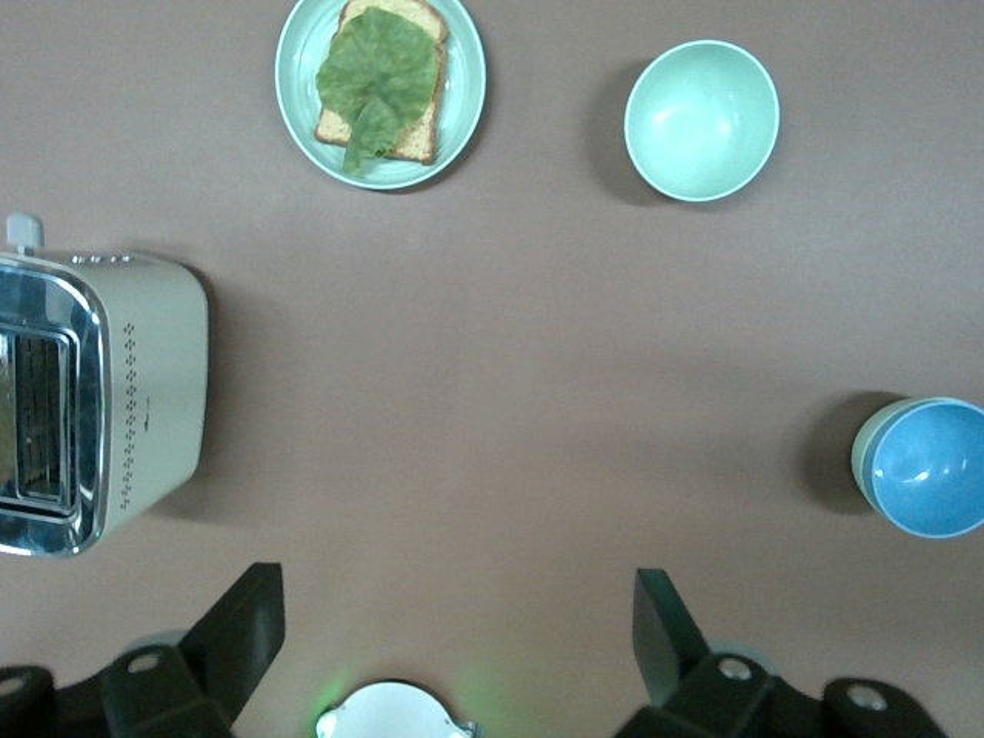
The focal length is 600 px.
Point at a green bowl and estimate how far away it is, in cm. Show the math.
Pixel: (701, 111)
Endpoints: (701, 40), (701, 200)
Size in pixels = 200 - 40 = 160 px
Physical size ~ 13.5 cm
Distance = focal length * physical size / size in pixels = 600 * 13.5 / 160 = 50.6 cm
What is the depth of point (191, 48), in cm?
58.0
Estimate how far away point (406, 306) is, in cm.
62.3
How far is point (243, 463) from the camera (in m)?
0.668
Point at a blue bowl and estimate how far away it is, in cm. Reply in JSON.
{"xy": [917, 460], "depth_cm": 61.1}
